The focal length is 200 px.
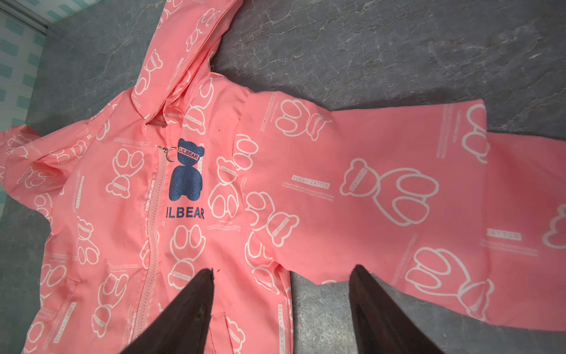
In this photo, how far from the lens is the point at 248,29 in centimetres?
29.4

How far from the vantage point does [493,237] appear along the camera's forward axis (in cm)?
16.0

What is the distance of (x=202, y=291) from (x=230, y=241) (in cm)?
14.9

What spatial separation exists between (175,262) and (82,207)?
165mm

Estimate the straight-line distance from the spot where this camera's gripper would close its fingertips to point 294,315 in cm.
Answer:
14.2

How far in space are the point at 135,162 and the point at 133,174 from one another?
0.017 metres

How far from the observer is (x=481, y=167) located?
5.67 inches

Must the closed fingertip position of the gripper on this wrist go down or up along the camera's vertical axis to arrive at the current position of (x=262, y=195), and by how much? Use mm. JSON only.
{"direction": "up", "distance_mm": 28}

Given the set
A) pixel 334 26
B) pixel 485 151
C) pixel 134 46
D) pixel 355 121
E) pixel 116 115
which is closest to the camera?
pixel 485 151

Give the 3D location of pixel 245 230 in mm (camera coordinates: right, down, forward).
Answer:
(-38, 60, 225)

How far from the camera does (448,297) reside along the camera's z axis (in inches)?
6.04

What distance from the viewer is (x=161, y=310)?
0.255 m

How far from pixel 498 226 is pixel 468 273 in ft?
0.163

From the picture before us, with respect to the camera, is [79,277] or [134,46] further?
[134,46]

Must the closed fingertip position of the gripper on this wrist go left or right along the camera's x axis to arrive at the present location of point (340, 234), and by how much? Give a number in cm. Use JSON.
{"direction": "right", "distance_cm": 5.3}

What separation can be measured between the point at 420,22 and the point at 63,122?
0.655m

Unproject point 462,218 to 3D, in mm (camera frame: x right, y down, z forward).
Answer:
(136, 31, 146)

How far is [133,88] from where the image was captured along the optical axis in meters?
0.326

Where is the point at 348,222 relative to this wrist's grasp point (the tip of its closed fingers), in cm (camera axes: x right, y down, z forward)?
(6.0, -1.1, 7.7)

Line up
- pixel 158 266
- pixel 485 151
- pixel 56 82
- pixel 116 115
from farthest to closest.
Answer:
pixel 56 82 → pixel 116 115 → pixel 158 266 → pixel 485 151

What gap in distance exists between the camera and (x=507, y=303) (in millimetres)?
151

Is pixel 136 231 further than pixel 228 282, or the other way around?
pixel 136 231

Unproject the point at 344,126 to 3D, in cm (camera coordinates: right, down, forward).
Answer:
(6.9, -4.6, 20.9)

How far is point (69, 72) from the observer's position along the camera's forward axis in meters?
0.455

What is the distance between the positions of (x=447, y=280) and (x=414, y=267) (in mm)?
25

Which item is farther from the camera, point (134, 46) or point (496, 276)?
point (134, 46)

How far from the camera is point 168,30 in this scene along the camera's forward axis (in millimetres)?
313
